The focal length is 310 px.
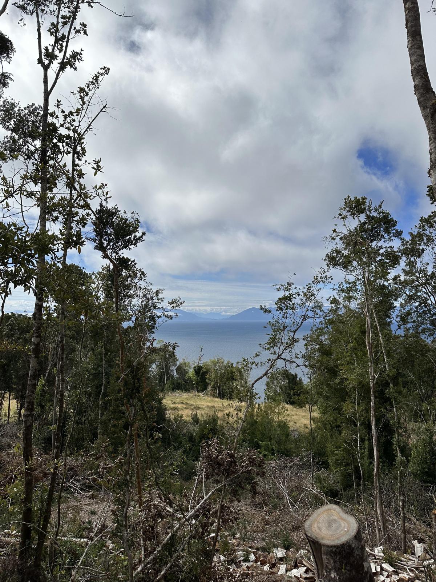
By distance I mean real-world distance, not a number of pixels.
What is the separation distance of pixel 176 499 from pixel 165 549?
0.39 metres

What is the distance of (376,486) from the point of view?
17.5 ft

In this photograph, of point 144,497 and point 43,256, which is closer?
point 43,256

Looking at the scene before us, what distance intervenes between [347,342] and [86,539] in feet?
26.9

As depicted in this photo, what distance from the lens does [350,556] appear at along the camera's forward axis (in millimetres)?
1858

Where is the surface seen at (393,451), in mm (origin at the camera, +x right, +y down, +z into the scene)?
(5318, 4866, 9281)

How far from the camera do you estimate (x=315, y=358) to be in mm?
7934

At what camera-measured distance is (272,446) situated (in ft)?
37.2

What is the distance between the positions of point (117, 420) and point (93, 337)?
387cm

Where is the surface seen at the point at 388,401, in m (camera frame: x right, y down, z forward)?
(5.01, 3.24, 8.98)

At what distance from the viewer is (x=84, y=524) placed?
4.25 meters

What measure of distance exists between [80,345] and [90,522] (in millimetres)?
3499

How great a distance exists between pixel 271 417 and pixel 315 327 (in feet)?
22.0

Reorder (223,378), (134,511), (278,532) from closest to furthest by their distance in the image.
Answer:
1. (134,511)
2. (278,532)
3. (223,378)

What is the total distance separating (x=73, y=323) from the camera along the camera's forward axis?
2025 millimetres

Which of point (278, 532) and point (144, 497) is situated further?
point (278, 532)

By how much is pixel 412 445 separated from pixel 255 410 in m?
6.48

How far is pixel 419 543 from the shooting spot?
4168 mm

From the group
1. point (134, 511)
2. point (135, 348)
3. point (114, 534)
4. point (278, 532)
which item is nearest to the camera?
point (114, 534)

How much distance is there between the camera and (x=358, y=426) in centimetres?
702

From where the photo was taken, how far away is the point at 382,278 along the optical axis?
6.25 meters

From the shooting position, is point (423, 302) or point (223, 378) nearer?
point (423, 302)

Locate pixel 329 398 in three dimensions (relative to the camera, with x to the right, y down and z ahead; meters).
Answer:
(3.85, 3.71, 10.53)
